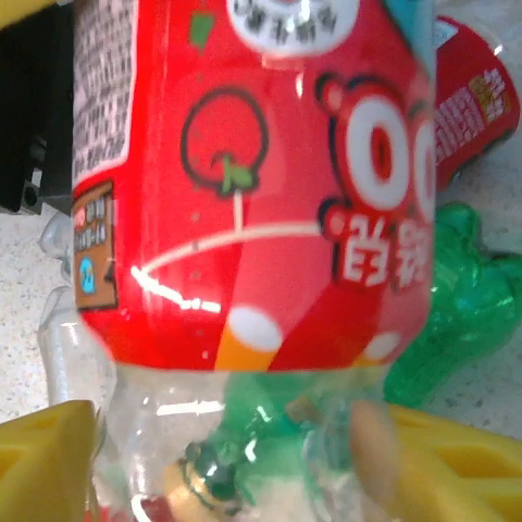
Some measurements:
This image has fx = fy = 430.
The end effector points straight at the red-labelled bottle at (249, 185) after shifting 0 centimetres to the right and 6 centimetres up.
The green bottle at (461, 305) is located 10 centimetres from the end effector's fingertips.
